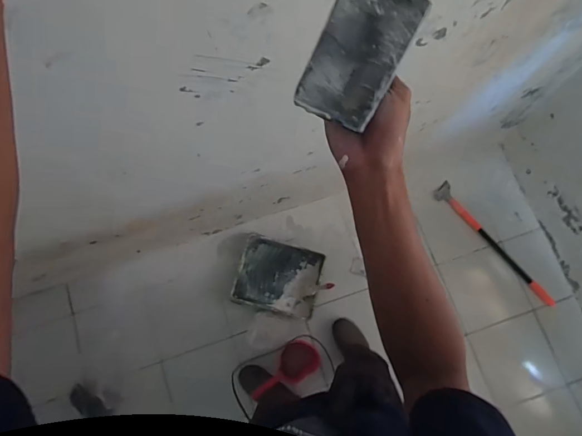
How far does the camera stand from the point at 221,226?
158.5 cm

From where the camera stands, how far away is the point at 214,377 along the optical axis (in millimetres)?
1461

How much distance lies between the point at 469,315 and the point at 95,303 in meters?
1.542

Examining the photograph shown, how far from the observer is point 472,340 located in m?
1.510

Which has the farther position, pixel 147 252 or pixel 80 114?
pixel 147 252

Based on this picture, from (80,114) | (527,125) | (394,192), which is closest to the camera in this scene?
(394,192)

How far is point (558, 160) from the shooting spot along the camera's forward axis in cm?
138.7

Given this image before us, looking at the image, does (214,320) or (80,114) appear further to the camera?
(214,320)

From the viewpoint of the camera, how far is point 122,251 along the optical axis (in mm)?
1560

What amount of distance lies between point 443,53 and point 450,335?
0.689 metres

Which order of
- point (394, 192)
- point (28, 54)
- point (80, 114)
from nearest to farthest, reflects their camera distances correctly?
1. point (394, 192)
2. point (28, 54)
3. point (80, 114)

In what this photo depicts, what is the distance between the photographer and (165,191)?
40.50 inches

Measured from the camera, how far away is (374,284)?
0.419 metres

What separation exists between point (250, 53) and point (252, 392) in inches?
47.95

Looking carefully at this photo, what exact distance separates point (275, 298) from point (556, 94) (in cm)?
127.1

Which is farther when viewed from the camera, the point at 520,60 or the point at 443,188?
the point at 443,188

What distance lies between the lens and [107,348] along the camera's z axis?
1526mm

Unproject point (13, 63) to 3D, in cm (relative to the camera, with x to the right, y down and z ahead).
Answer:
(-40.3, -22.5, 55.5)

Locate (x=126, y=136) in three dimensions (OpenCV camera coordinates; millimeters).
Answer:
(-350, -173, 805)

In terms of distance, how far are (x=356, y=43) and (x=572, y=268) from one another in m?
1.638

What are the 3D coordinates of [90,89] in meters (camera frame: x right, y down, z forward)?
(-0.356, -0.228, 0.675)

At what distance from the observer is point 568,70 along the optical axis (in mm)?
1191

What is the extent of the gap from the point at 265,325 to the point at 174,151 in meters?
0.814
